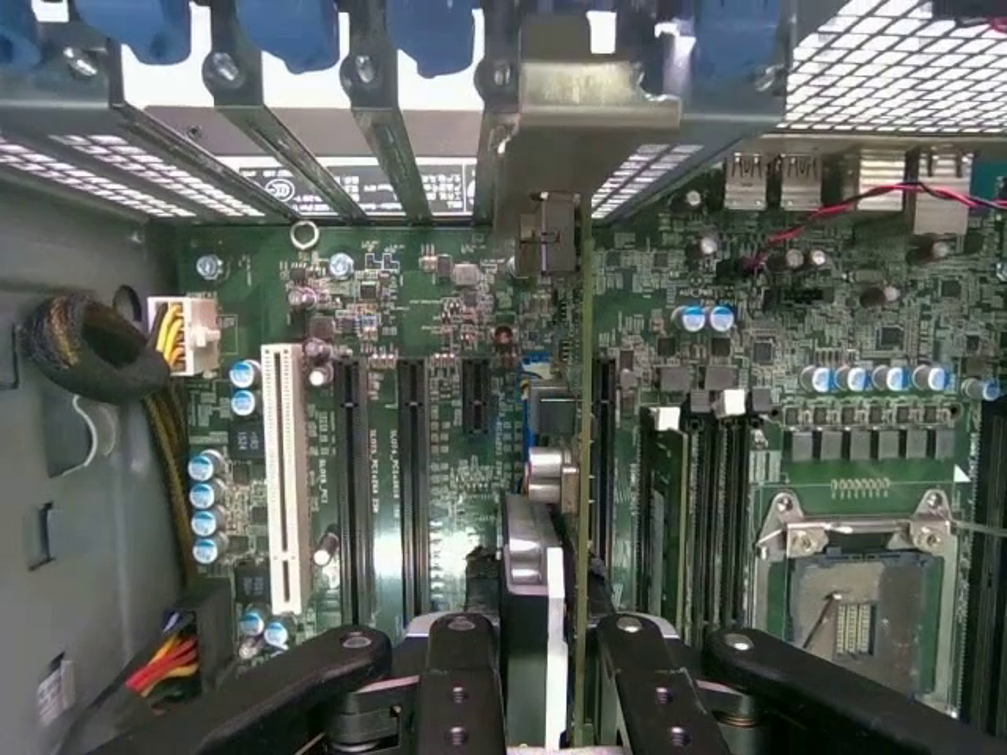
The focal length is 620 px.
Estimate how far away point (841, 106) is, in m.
0.15
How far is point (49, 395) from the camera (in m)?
0.15
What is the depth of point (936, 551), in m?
0.22
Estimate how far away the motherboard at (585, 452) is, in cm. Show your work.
Actual size ≈ 27.2 cm
Edges: (190, 442), (975, 462)
Size in the image = sqrt((975 - 190)^2 + (462 - 442)^2) = 785 px
Distance from the camera = focal length * actual size / size in the image = 620 * 27.2 / 785 = 21.5 cm
